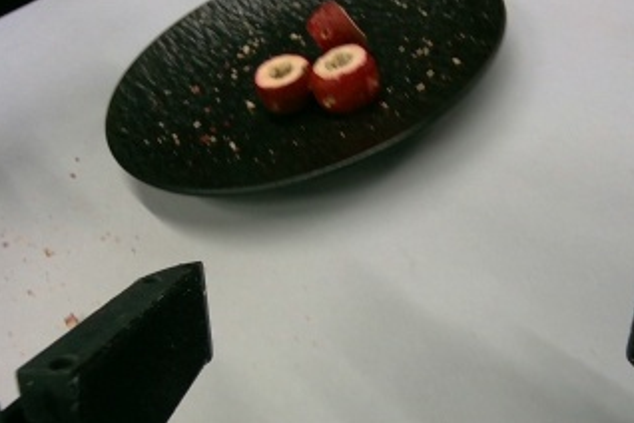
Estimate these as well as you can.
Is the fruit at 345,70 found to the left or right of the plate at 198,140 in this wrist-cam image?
right
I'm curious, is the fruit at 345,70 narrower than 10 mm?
no
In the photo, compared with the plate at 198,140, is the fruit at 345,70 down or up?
up
